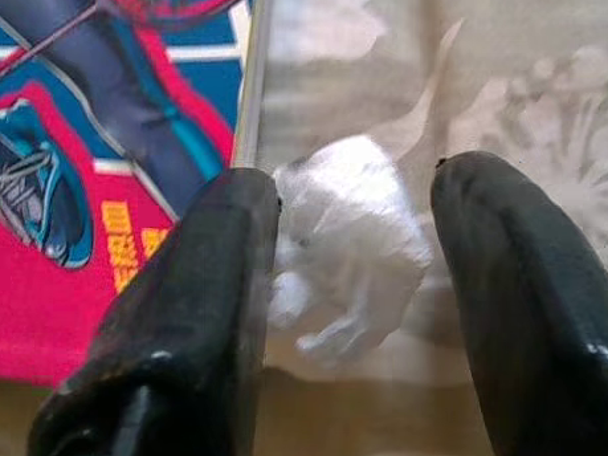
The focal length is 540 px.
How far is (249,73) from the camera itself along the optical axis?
0.400ft

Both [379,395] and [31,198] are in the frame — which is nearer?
[379,395]

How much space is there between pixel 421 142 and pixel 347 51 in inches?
1.08

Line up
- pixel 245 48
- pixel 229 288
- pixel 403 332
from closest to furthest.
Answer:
pixel 229 288
pixel 403 332
pixel 245 48

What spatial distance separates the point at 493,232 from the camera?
0.074 meters

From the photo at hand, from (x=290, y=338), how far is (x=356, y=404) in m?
0.019

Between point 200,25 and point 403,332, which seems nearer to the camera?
point 403,332

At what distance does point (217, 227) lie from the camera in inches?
2.83

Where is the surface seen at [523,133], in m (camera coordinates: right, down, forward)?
(0.047, -0.020, 0.111)

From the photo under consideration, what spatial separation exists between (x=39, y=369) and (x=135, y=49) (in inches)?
3.01

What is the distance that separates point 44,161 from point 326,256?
73mm

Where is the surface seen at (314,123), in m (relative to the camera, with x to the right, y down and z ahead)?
(0.003, -0.023, 0.118)

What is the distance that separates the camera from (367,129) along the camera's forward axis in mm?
116

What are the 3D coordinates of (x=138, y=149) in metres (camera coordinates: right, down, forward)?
(-0.038, -0.018, 0.126)

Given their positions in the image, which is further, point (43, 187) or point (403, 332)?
point (43, 187)

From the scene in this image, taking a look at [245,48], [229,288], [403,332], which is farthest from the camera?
[245,48]

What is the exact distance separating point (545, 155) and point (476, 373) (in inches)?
2.01

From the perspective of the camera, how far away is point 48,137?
0.431 feet

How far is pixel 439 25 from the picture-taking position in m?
0.117

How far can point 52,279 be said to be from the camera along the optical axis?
12.9cm

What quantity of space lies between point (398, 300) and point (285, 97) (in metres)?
0.051

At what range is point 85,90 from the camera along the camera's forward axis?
13.0 cm

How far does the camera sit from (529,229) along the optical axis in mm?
66
